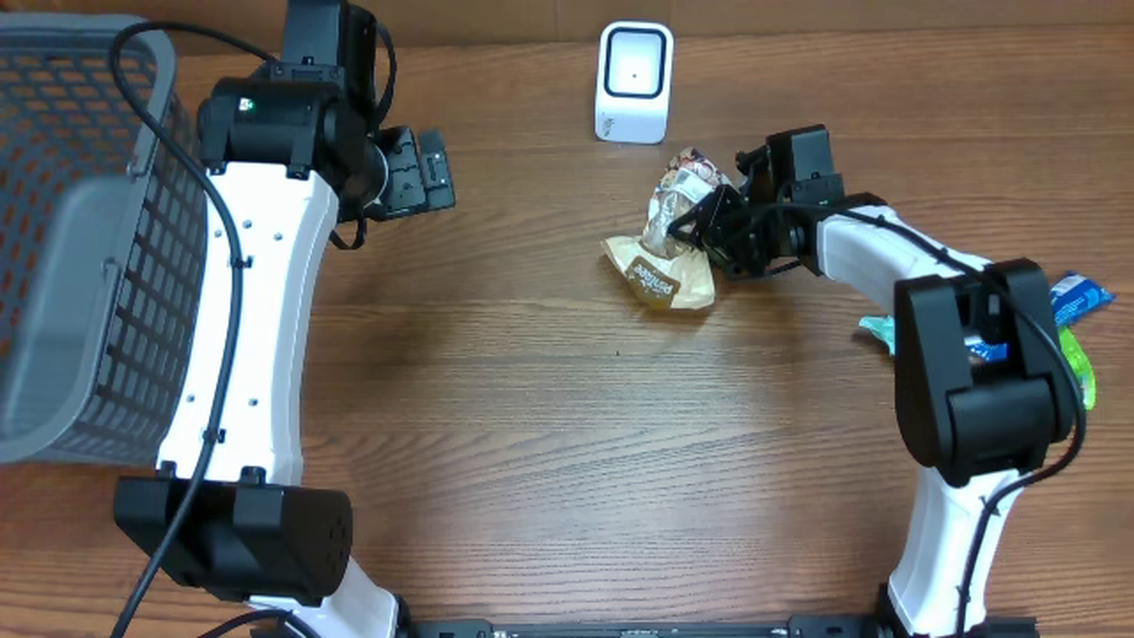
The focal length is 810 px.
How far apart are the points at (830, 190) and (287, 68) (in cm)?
50.2
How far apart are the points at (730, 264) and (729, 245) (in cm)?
3.7
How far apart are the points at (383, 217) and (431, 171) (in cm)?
5.6
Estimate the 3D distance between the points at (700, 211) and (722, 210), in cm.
5.7
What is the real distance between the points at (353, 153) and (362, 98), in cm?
7.8
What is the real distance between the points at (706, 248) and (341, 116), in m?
0.498
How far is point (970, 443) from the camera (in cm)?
51.9
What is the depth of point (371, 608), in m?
0.644
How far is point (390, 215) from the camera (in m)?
0.654
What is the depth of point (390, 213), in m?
0.654
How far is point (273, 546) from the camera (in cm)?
42.1
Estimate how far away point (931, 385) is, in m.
0.515
